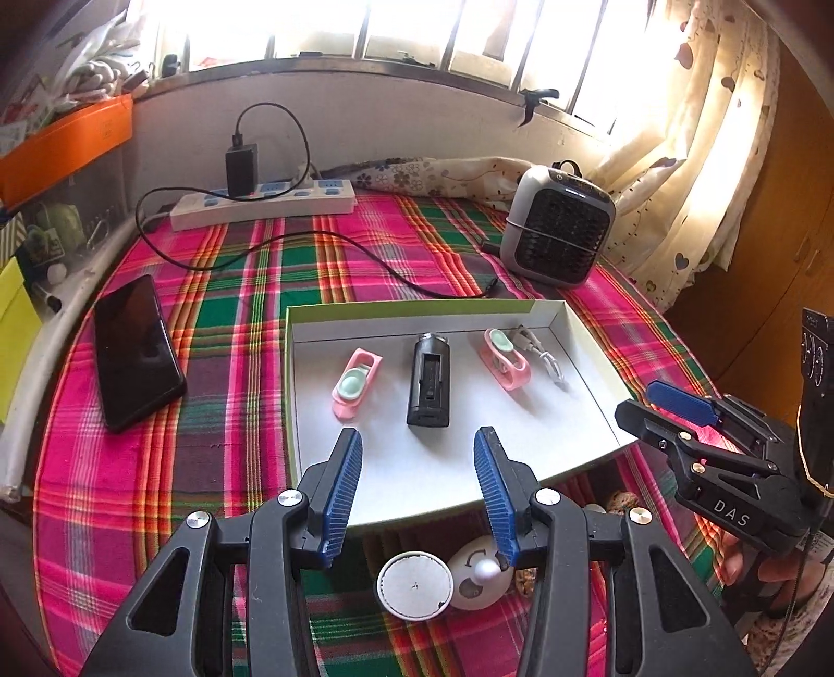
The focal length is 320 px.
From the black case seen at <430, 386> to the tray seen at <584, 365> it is 0.152m.
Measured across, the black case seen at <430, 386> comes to 0.025m.
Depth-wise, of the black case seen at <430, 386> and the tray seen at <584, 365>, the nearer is the black case.
